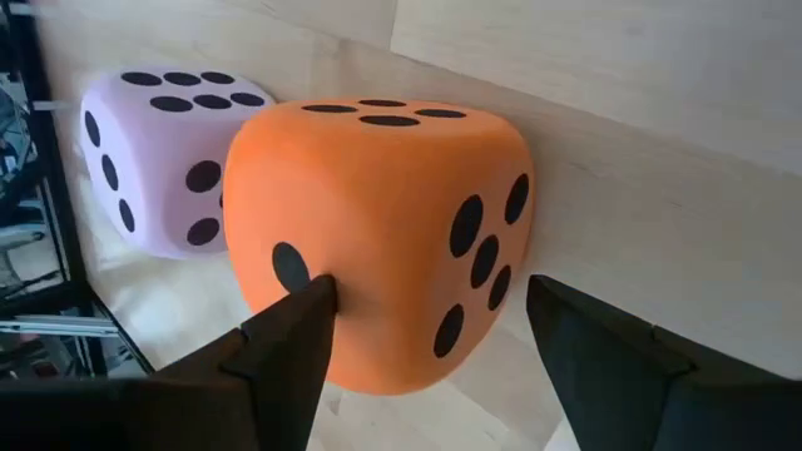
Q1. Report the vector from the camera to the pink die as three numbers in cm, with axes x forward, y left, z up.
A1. (17.5, 10.2, 4.7)

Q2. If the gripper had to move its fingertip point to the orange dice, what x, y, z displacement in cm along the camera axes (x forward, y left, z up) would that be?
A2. (-1.2, 1.5, 2.5)

